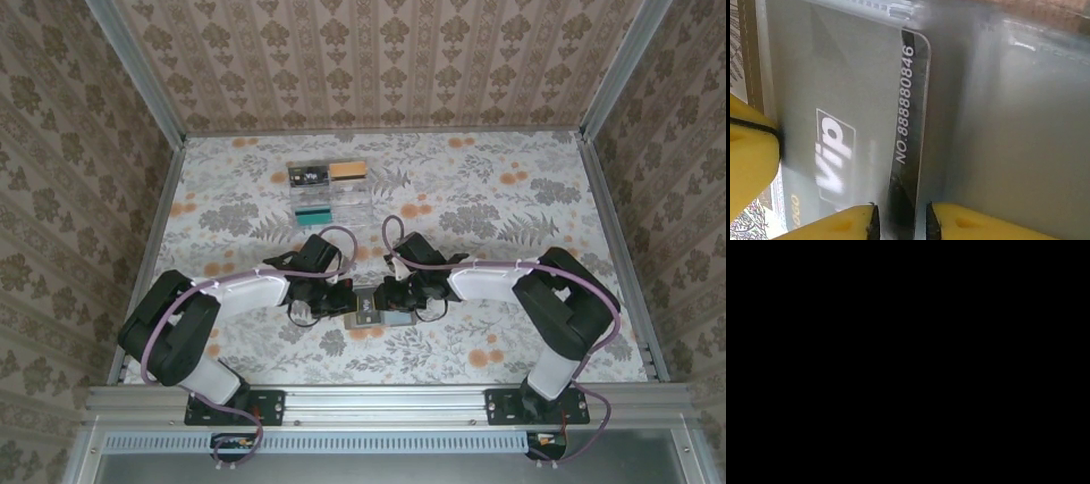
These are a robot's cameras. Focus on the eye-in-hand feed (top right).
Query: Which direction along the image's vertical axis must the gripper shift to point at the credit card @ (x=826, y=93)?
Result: Up.
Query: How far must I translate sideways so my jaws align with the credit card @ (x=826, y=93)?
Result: 0.8 inches to the left.
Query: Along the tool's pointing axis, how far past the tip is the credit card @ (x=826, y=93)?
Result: 0.7 inches.
